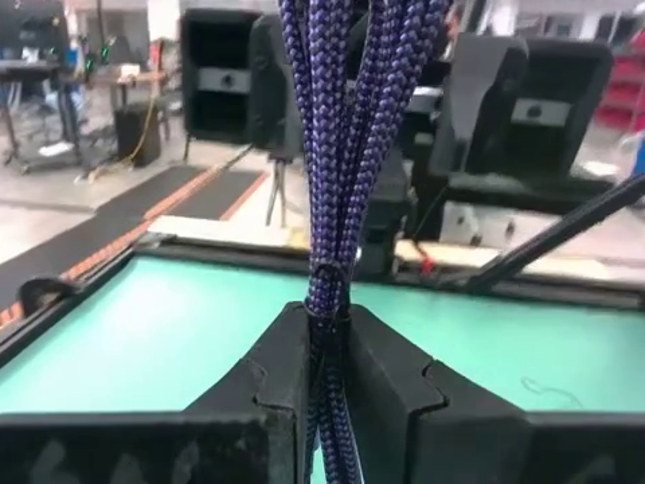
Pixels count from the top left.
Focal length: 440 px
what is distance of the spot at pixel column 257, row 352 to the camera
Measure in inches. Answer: 3.0 in
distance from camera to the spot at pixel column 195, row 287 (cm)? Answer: 65.0 cm
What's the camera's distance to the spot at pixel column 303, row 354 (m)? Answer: 0.077 m
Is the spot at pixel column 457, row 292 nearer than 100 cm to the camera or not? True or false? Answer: True
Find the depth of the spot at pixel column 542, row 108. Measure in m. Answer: 0.181 m
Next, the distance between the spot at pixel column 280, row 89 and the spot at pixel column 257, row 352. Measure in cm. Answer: 13.3 cm
